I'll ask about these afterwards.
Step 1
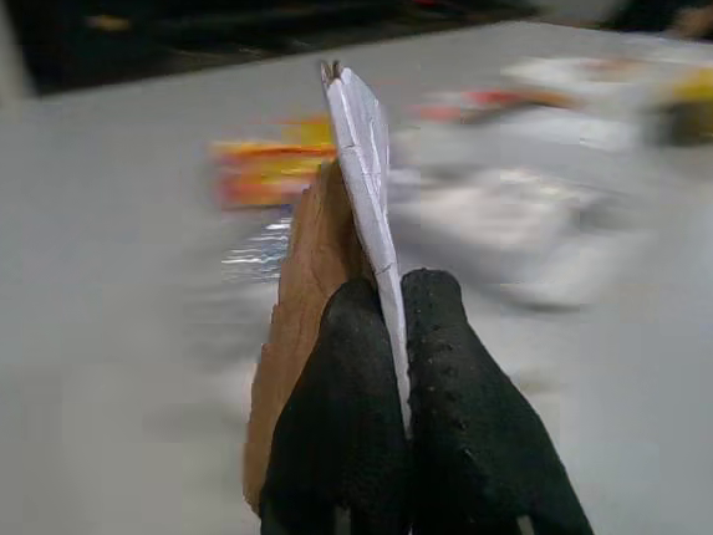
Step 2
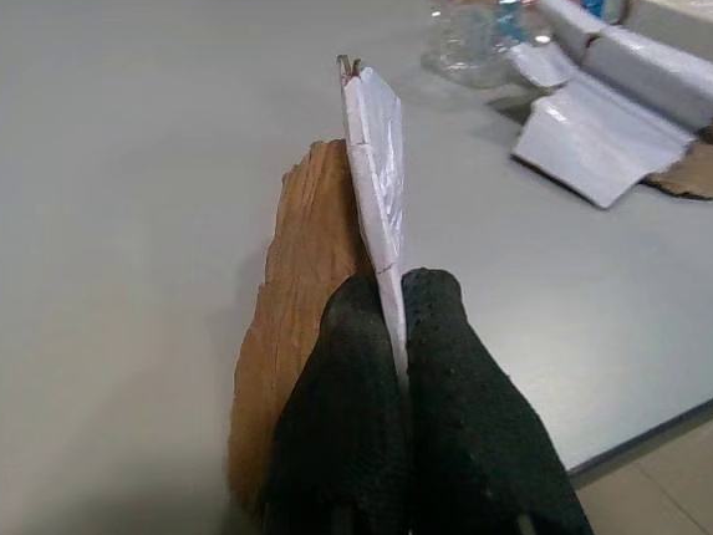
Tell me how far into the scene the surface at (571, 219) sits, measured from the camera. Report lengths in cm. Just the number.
18.3

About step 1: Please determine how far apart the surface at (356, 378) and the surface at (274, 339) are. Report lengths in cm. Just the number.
5.2

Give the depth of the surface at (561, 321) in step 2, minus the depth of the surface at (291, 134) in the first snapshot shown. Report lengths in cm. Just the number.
-25.9

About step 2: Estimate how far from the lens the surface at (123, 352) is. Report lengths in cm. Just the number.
12.7

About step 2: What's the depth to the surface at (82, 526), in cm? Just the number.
9.8

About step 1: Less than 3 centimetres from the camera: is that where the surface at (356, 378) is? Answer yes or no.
no

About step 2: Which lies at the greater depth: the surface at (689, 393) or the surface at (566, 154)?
surface at (566, 154)

